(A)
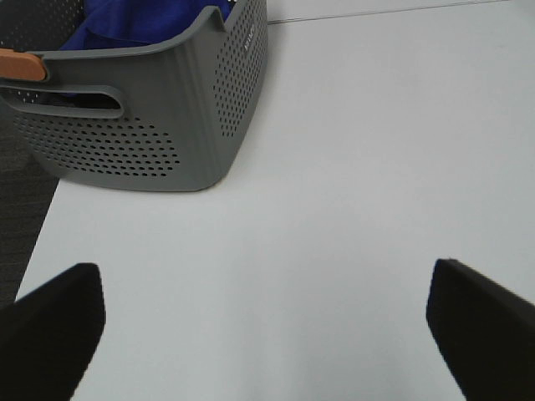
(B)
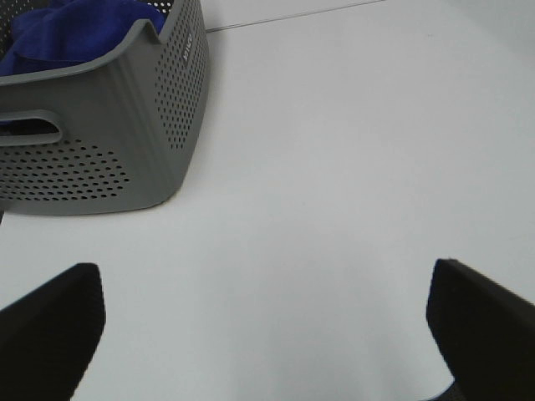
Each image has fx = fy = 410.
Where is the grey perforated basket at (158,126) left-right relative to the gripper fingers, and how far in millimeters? 98 mm to the left
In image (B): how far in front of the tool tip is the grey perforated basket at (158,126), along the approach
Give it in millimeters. about 287 mm
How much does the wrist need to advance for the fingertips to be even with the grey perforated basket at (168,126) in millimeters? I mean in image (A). about 269 mm
